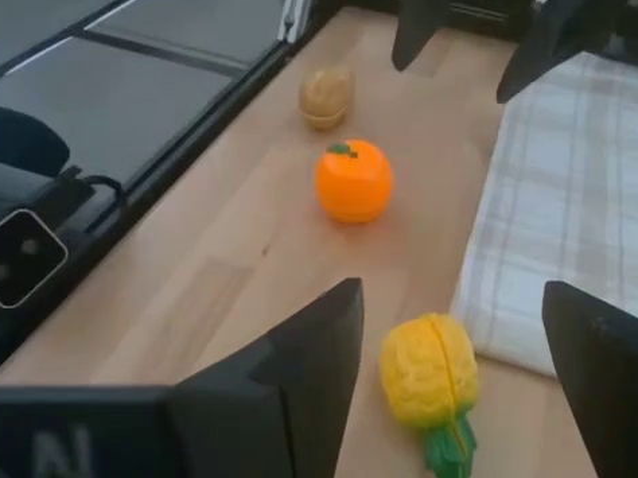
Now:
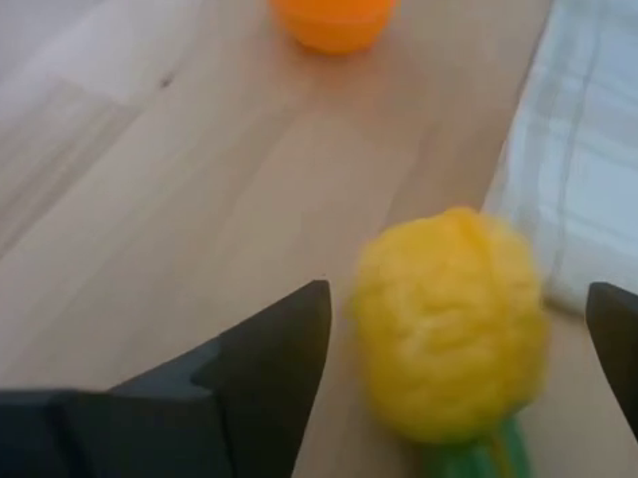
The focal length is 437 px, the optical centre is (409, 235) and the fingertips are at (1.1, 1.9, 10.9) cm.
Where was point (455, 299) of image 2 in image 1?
[427, 356]
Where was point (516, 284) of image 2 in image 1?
[455, 348]
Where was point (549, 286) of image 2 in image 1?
[485, 348]
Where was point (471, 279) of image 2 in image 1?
[434, 347]
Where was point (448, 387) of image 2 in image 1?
[427, 397]
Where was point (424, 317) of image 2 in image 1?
[413, 366]
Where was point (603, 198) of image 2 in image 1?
[520, 295]
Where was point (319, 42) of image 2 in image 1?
[348, 220]
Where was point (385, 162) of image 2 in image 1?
[391, 285]
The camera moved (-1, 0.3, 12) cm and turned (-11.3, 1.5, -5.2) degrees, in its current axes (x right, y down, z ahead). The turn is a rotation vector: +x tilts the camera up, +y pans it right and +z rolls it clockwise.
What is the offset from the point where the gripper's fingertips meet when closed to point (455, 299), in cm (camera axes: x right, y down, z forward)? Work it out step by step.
In image 1: (427, 356)
Lens distortion: small
Corrected for the turn = (427, 356) rotated by (11.3, -1.5, 5.2) degrees = (408, 268)
Parallax in x = 408 - 455 = -47 px
Pixels from centre = 408 - 409 = -1 px
Depth = (focal length · move right - pixels from centre · move ahead) / parallax = (437 · (-1) - (-1) · 12) / (-47) = (-437 - (-12)) / (-47) = -425 / (-47) = 9.0 cm
Right of the camera = (x - centre x) · depth / focal length = (455 - 409) · 9.0 / 437 = 0.9 cm
Down from the camera = (y - centre y) · depth / focal length = (299 - 235) · 9.0 / 437 = 1.3 cm
Offset = (right, down, depth) - fingertips = (0.9, 1.3, 9.0) - (1.1, 1.9, 10.9) = (-0.2, -0.6, -1.9) cm
Between the fingers? maybe
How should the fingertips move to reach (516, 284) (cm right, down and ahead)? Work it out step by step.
In image 1: (455, 348)
Lens distortion: small
Corrected for the turn = (455, 348) rotated by (11.3, -1.5, 5.2) degrees = (436, 262)
Parallax in x = 436 - 516 = -80 px
Pixels from centre = 436 - 409 = 27 px
Depth = (focal length · move right - pixels from centre · move ahead) / parallax = (437 · (-1) - 27 · 12) / (-80) = (-437 - 324) / (-80) = -761 / (-80) = 9.5 cm
Right of the camera = (x - centre x) · depth / focal length = (516 - 409) · 9.5 / 437 = 2.3 cm
Down from the camera = (y - centre y) · depth / focal length = (284 - 235) · 9.5 / 437 = 1.1 cm
Offset = (right, down, depth) - fingertips = (2.3, 1.1, 9.5) - (1.1, 1.9, 10.9) = (1.2, -0.8, -1.4) cm
Between the fingers? maybe
